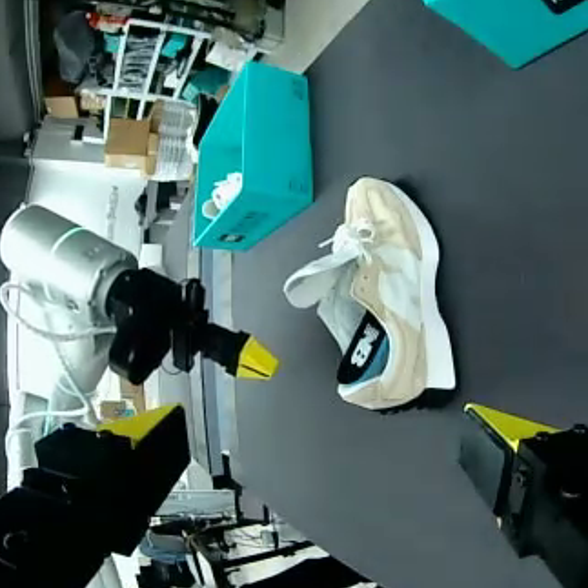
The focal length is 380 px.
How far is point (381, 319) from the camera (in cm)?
37.7
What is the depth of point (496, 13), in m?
0.259
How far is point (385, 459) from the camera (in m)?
0.478
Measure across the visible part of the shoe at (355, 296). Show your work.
Real size ≈ 16.1 cm
Opposite edges: (293, 304), (434, 286)
Size in pixels = sqrt((434 - 293)^2 + (304 - 286)^2) = 142 px
